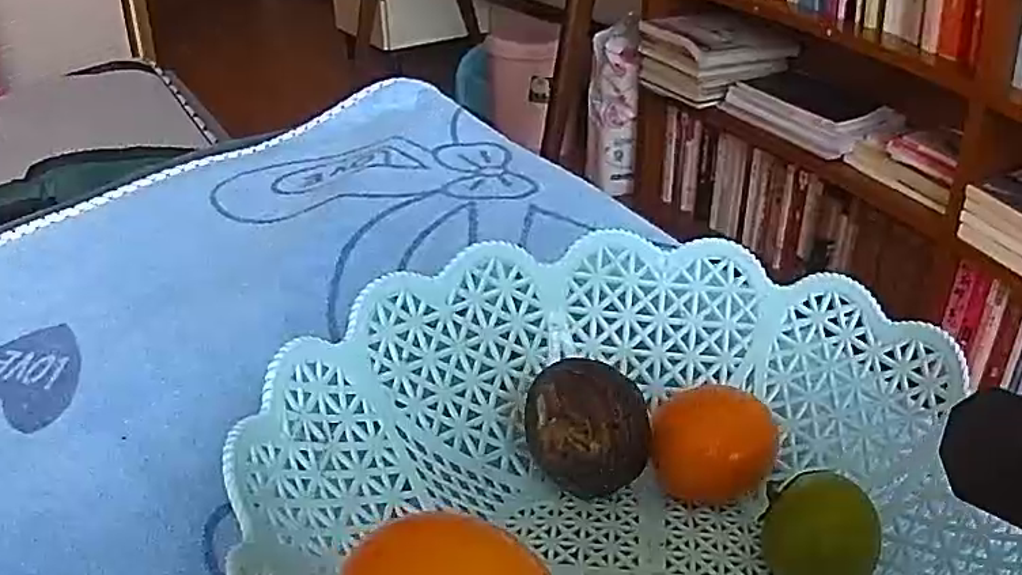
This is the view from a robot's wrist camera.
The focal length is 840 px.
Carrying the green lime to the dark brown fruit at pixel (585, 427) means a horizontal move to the left in the frame.
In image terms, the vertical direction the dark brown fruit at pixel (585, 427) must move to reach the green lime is down.
